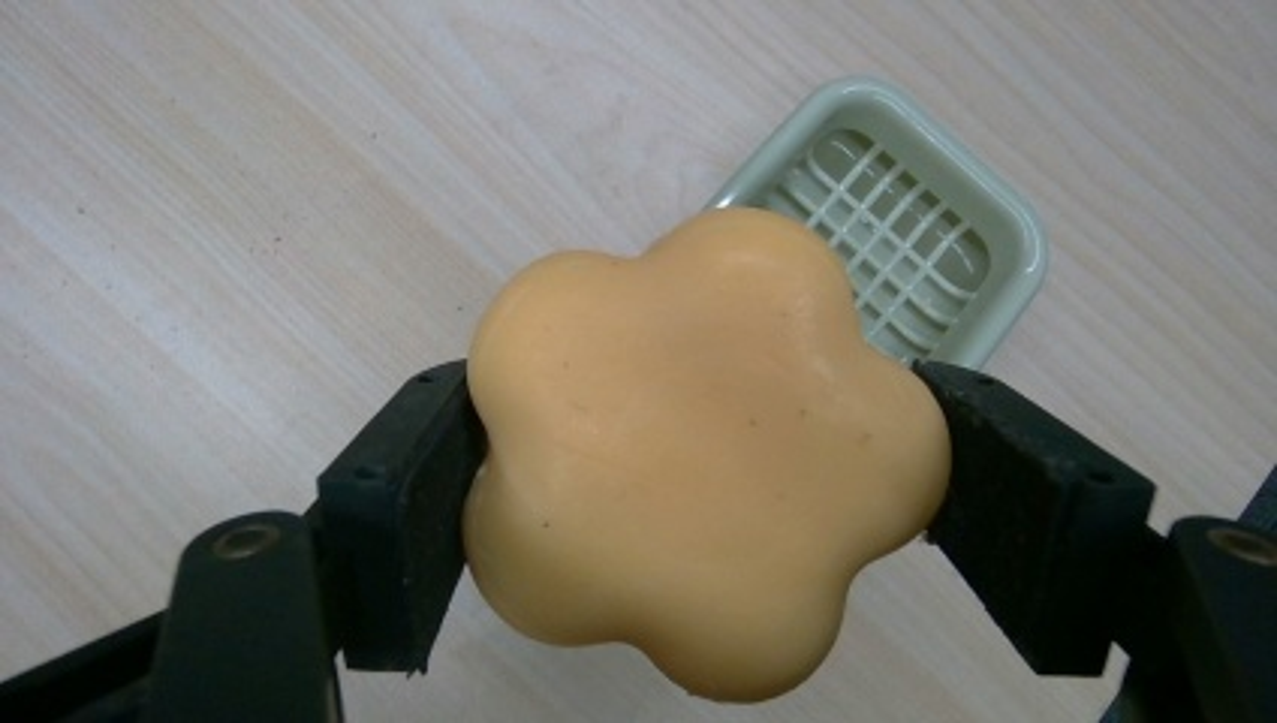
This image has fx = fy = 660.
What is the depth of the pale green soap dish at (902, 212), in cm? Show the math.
Physical span: about 8.5 cm
Edges: (778, 127), (1012, 321)
Span in pixels = sqrt((1012 - 778)^2 + (321 - 127)^2) = 304 px
Depth = focal length * physical span / span in pixels = 660 * 8.5 / 304 = 18.5 cm
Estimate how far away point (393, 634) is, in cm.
6.9
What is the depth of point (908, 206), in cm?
19.9
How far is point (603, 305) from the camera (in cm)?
7.8
